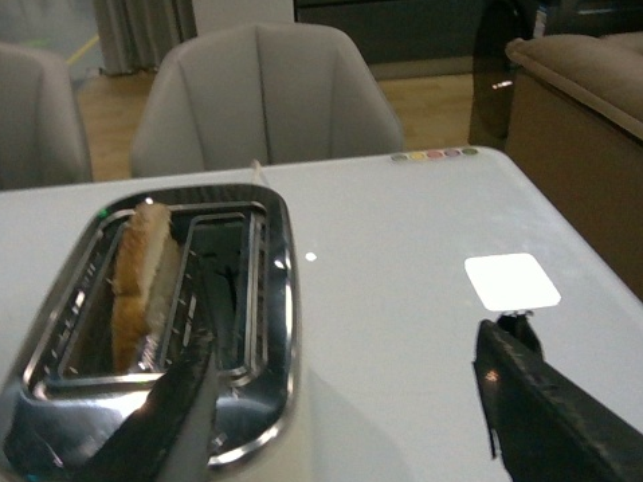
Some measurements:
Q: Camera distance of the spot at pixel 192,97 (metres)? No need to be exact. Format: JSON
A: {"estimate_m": 0.95}
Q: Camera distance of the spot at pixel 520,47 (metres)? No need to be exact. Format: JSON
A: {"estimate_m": 1.65}
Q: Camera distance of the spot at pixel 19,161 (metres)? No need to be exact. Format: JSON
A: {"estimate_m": 0.96}
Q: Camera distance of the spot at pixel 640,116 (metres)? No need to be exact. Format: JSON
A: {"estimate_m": 1.20}
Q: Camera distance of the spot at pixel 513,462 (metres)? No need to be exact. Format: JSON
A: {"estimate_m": 0.09}
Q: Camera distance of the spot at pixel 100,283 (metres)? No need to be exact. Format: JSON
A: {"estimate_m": 0.33}
